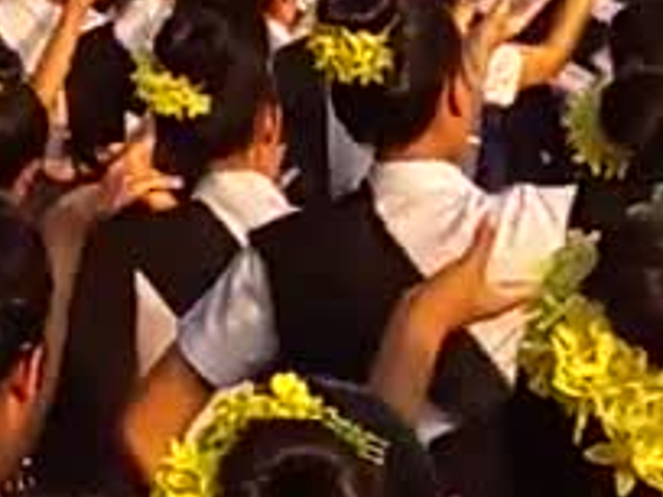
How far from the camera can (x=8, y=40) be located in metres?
10.9

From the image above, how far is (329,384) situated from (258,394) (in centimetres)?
11

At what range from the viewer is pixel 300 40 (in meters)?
8.61

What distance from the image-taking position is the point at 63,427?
6.86 meters

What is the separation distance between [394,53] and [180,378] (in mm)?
652

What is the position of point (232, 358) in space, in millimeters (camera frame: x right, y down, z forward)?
(-155, 173, 6011)

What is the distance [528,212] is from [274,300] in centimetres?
45

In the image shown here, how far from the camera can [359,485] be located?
359 cm

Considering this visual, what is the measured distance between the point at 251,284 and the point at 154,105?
0.98 m

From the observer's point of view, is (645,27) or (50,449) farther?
(645,27)

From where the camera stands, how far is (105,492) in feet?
20.9

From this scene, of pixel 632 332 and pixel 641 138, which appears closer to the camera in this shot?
pixel 632 332

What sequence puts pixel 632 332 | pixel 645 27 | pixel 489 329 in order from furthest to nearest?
pixel 645 27 > pixel 489 329 > pixel 632 332

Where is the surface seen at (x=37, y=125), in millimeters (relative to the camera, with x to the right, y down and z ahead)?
(-539, -226, 7049)

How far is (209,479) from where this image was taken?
11.9 ft

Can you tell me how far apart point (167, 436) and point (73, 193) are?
3.07 feet

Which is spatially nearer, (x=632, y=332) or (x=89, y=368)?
(x=632, y=332)

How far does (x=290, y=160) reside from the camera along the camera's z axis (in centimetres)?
948

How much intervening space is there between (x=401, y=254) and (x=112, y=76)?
3.04 m

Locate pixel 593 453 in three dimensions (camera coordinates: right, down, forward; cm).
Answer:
(21, 17, 316)

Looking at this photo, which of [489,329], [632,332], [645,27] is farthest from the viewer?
[645,27]

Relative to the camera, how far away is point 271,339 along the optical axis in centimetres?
603

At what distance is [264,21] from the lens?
347 inches
